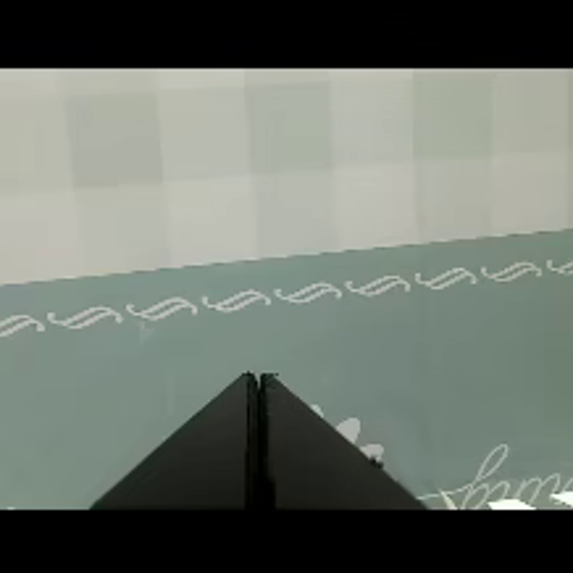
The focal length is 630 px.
Estimate how far from the lens the point at (111,337) is.
I'd say 28.8 cm.
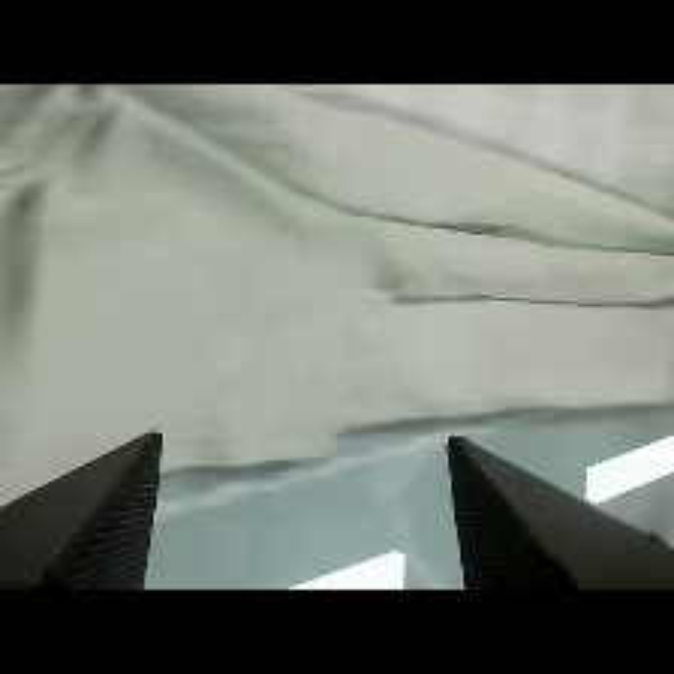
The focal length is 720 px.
Estimate how far from the lens the point at (609,266) is.
I'd say 54.8 cm.
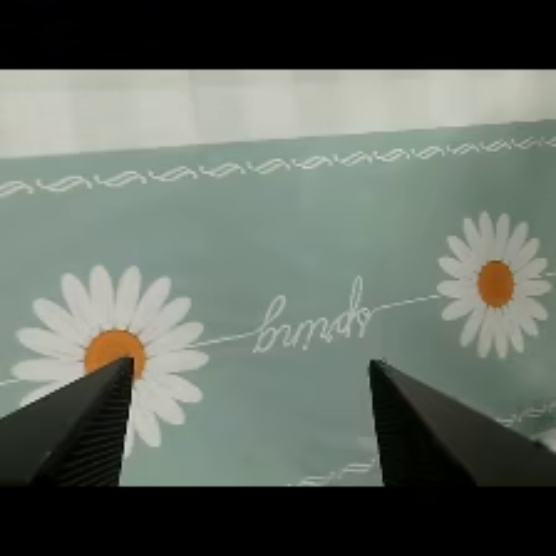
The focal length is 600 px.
Estimate how far from the lens the point at (28,371) is.
I'd say 35.2 cm.
